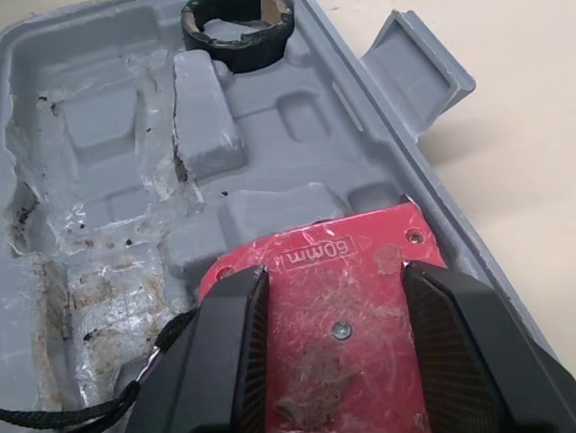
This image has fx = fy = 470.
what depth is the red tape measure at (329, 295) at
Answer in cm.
about 10.3 cm
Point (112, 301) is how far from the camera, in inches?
about 4.9 in
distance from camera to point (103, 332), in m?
about 0.120 m
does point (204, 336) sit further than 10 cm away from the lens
no
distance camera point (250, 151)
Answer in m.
about 0.150 m
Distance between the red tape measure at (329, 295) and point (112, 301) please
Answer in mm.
about 60 mm
